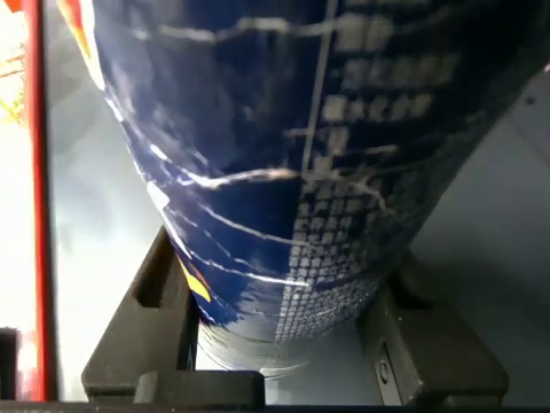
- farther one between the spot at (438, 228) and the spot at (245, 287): the spot at (438, 228)
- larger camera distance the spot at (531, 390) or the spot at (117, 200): the spot at (117, 200)
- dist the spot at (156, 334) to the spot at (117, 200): 17 cm
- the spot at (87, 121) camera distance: 27 cm
